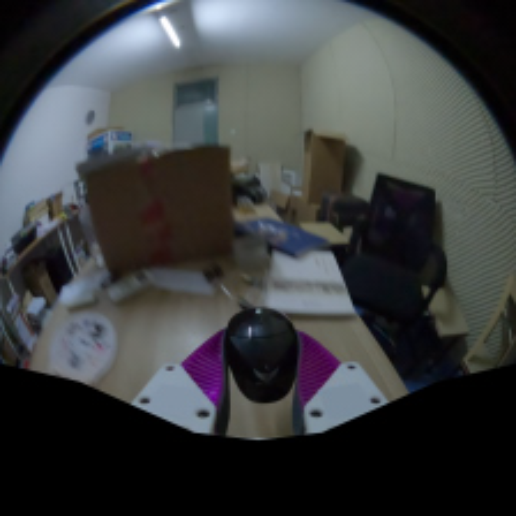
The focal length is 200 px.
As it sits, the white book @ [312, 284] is 18 millimetres tall.
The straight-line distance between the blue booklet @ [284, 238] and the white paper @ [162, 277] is 382 millimetres.
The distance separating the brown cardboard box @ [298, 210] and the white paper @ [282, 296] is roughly 2162 millimetres.
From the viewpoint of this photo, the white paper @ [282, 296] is 404 millimetres away.
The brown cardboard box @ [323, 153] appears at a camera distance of 1790 millimetres.
